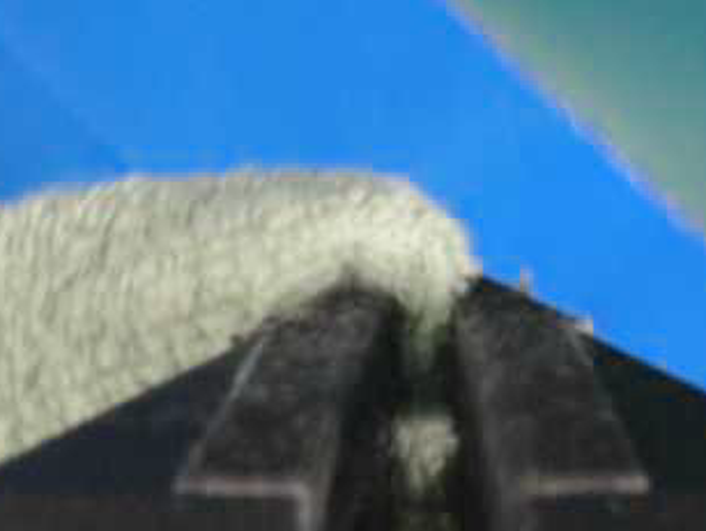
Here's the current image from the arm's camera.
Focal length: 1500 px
| lens-to-spot at pixel (651, 302) distance | 0.536 m |
| distance from camera to the spot at pixel (327, 72) | 0.534 m |
| distance camera to the spot at pixel (589, 276) | 0.534 m |
| distance between the spot at pixel (440, 118) and the spot at pixel (679, 355) | 0.121 m |
| camera range to the spot at pixel (440, 118) | 0.539 m |
| the spot at pixel (679, 355) z distance from camera | 0.534 m |
| the spot at pixel (408, 65) range from camera | 0.542 m |
